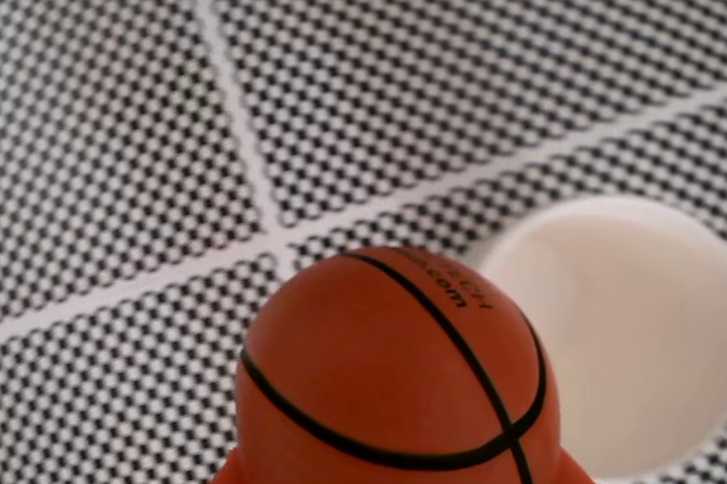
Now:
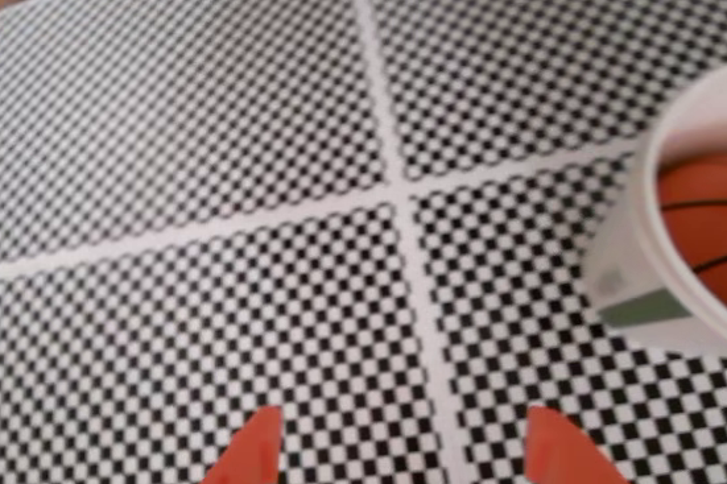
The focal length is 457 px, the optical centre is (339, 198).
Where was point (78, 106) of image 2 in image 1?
out of view
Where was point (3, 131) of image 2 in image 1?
out of view
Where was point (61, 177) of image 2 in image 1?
out of view
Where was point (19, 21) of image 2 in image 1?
out of view
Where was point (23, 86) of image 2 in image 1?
out of view
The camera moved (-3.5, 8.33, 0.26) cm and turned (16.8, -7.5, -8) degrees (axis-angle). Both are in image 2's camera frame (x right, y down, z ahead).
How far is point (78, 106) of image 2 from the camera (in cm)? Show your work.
Same point in image 1: out of view, so can't triangulate
Estimated depth ≈ 28.6 cm
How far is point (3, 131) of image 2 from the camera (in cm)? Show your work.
Same point in image 1: out of view, so can't triangulate
Estimated depth ≈ 28.8 cm
